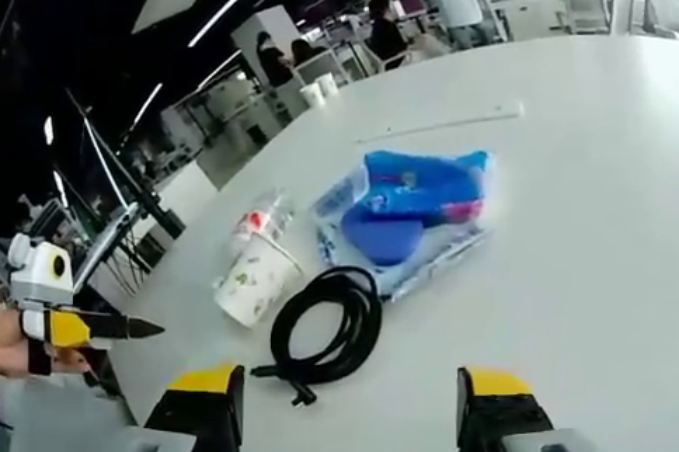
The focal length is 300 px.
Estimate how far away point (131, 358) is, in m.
0.378
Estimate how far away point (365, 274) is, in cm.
24.0
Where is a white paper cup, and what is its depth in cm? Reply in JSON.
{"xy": [264, 268], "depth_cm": 27.7}
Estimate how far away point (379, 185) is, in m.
0.316
